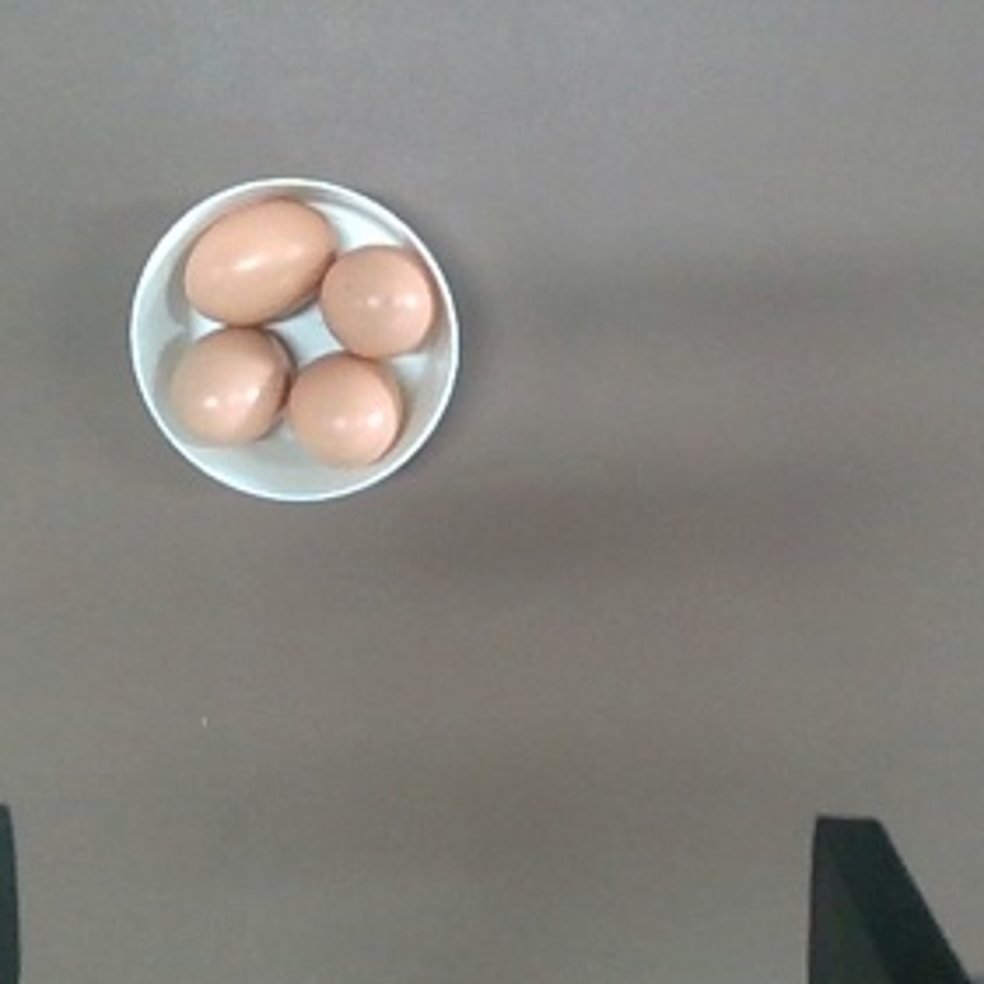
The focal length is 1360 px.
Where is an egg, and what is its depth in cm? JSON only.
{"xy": [253, 264], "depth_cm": 49.0}
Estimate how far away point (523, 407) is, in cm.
53.9
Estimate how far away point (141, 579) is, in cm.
55.7
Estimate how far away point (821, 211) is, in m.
0.52
